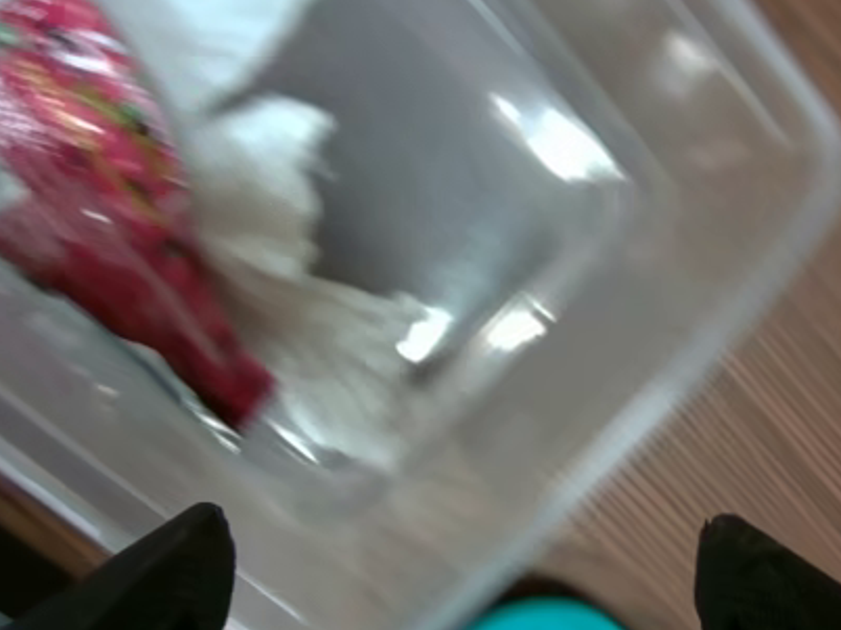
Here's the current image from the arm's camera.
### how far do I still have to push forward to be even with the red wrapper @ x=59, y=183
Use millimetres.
119 millimetres from the fingertips.

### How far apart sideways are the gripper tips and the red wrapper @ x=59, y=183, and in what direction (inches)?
Estimate: 4.6 inches to the left.

